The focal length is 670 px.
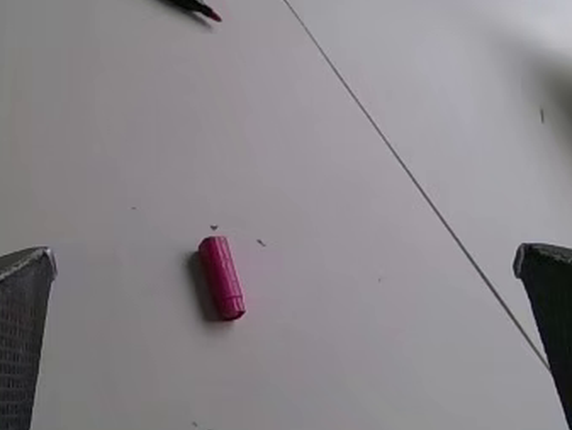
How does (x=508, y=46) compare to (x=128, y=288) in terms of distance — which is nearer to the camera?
(x=128, y=288)

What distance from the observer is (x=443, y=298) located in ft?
0.98

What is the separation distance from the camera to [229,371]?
0.749 feet

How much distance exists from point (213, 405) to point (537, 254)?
0.14 meters

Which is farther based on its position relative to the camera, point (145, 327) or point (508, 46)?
point (508, 46)

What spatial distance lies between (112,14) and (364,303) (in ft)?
0.57

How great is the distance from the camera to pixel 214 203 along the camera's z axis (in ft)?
0.88

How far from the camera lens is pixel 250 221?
270 millimetres

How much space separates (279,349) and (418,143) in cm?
16.1

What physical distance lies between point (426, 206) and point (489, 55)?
16.0 cm

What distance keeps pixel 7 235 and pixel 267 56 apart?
17.6 cm

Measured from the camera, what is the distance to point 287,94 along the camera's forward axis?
0.34m

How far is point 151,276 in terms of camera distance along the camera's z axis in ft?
0.77

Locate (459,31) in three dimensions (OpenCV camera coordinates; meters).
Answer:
(0.108, -0.116, 0.448)

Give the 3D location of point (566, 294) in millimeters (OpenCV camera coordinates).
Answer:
(37, 11, 96)

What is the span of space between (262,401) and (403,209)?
0.13 m

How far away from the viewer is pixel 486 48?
0.45 metres

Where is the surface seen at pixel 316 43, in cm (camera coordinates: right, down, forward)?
(1.6, -9.2, 37.1)

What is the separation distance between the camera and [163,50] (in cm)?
31.1

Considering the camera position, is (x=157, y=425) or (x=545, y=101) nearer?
(x=157, y=425)

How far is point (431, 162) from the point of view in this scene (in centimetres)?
35.5
